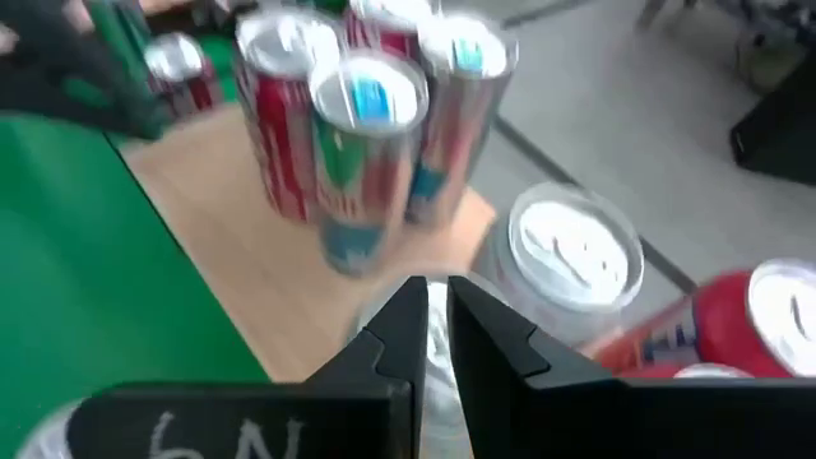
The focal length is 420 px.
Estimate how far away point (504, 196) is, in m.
1.60
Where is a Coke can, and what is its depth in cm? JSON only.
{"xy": [287, 36], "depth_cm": 20.6}
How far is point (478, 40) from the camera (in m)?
0.20
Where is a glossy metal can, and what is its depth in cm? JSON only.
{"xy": [370, 89], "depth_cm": 17.6}
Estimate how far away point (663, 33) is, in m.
2.38
